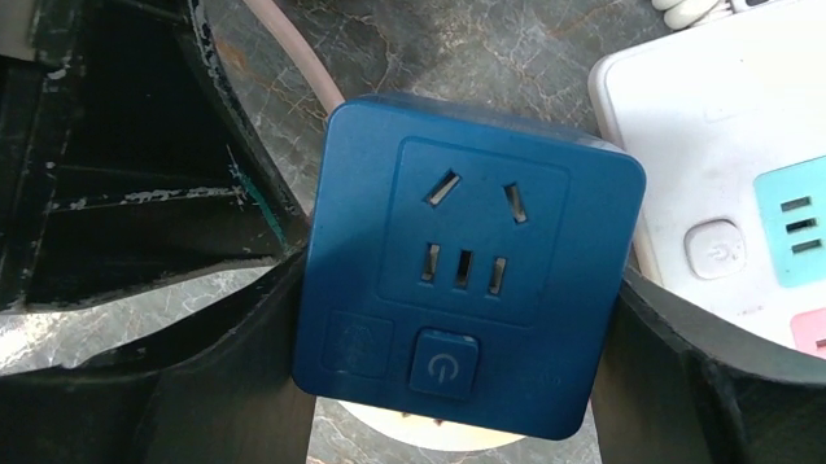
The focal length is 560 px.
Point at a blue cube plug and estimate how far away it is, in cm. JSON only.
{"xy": [476, 211], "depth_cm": 10.3}
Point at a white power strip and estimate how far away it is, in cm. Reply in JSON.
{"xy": [796, 245], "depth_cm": 15.5}
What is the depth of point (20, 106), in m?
0.086
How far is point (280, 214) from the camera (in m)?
0.157
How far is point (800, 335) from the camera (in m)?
0.159
